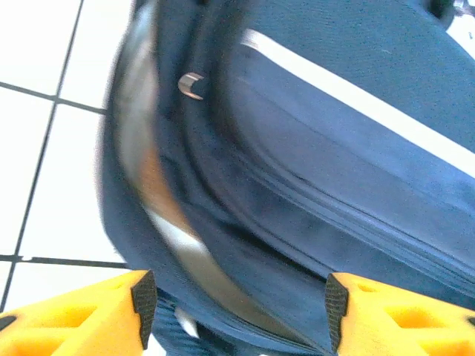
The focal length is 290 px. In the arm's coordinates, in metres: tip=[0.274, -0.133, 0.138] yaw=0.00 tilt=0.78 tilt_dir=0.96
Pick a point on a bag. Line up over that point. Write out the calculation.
Bag: at (306, 126)
Going straight down, the gripper lands at: (164, 259)
Error right in the image ≈ 0.055 m
Error up in the image ≈ 0.070 m
Image right, in the arm's axes = (cos(yaw), sin(yaw)) = (cos(0.00), sin(0.00)) = (1.000, 0.000)
Image up, in the arm's axes = (-sin(yaw), cos(yaw)) = (0.000, 1.000)
Move = error right × image right + error up × image up = 0.055 × (1.000, 0.000) + 0.070 × (0.000, 1.000) = (0.055, 0.070) m
Goal = tip + move = (0.274, -0.133) + (0.055, 0.070) = (0.329, -0.063) m
Distance to move = √(0.055² + 0.070²) = 0.089 m
Lined up to begin with (within 0.02 m)? 0.089 ≥ 0.02, so no
